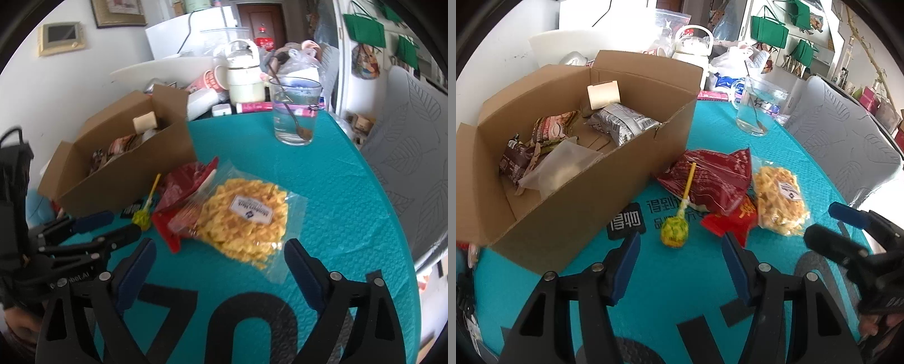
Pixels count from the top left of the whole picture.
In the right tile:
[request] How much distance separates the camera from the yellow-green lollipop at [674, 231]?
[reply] The camera is 13.9 cm from the yellow-green lollipop at [674, 231].
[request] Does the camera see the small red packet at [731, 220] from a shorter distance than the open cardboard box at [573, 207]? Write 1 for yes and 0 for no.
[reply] 0
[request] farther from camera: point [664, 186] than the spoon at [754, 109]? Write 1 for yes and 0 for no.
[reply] 0
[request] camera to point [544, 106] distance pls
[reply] About 19.8 cm from the camera.
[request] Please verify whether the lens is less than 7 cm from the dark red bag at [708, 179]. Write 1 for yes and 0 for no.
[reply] 0
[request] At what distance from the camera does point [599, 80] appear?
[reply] I'd estimate 24.1 cm.
